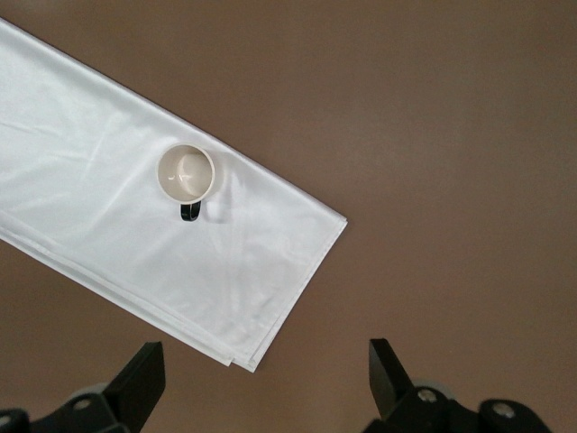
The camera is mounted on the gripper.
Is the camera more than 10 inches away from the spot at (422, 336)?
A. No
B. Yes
B

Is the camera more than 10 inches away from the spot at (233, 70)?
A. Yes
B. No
A

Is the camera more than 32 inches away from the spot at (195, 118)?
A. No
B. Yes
A

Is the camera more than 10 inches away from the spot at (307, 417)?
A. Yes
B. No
A

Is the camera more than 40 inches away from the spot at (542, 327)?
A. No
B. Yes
A

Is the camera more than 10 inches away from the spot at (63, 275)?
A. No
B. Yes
B

